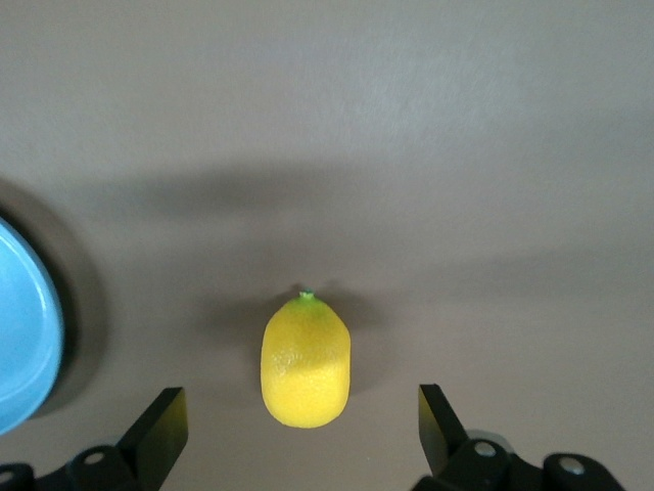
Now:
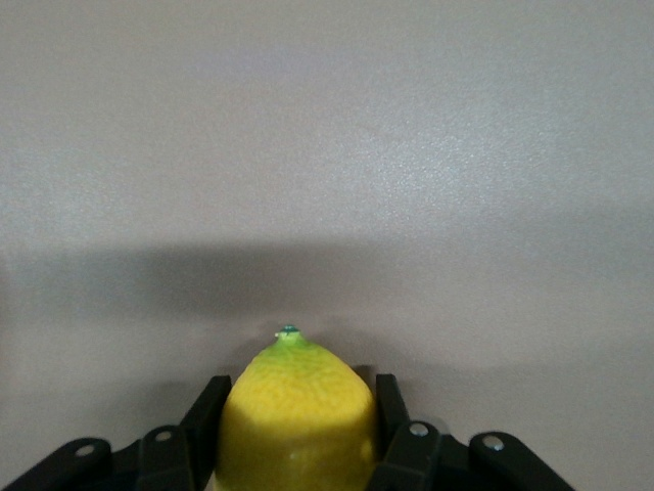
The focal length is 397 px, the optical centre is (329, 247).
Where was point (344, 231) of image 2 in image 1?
[313, 233]
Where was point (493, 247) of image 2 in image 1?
[402, 238]
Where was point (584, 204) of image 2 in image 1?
[456, 210]
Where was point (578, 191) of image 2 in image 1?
[453, 203]
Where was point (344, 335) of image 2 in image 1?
[316, 291]
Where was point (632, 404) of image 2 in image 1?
[483, 322]
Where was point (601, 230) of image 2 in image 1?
[467, 226]
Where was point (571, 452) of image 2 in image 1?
[449, 350]
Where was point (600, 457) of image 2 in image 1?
[465, 351]
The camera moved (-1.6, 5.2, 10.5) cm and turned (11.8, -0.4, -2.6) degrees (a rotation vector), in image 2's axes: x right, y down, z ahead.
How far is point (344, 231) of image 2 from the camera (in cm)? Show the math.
Same point in image 1: (313, 233)
Lens distortion: small
Without the rotation = (313, 233) rotated by (-11.8, 0.4, 2.6) degrees = (314, 315)
Shift in y = 315 - 231 = 84 px
Pixels from centre = 315 - 247 = 68 px
Depth = (focal length × move down - pixels from centre × move ahead) / shift = (397 × 5.2 - 68 × 10.5) / 84 = (2064.4 - 714) / 84 = 1350.4 / 84 = 16.1 cm
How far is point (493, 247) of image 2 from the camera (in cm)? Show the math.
Same point in image 1: (402, 238)
Lens distortion: small
Without the rotation = (402, 238) rotated by (-11.8, 0.4, 2.6) degrees = (405, 324)
Shift in x = 405 - 493 = -88 px
Pixels from centre = 405 - 329 = 76 px
Depth = (focal length × move right - pixels from centre × move ahead) / shift = (397 × (-1.6) - 76 × 10.5) / (-88) = (-635.2 - 798) / (-88) = -1433.2 / (-88) = 16.3 cm
